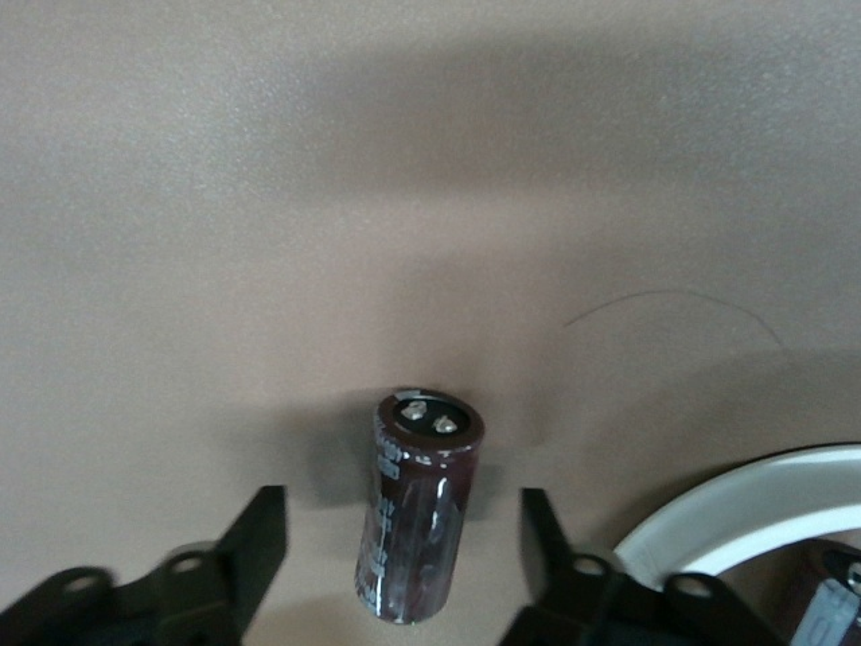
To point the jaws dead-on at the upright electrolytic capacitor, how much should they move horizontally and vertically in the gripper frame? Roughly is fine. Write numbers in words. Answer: Right one centimetre, up two centimetres.
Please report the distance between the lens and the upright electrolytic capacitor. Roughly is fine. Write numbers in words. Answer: Thirteen centimetres.
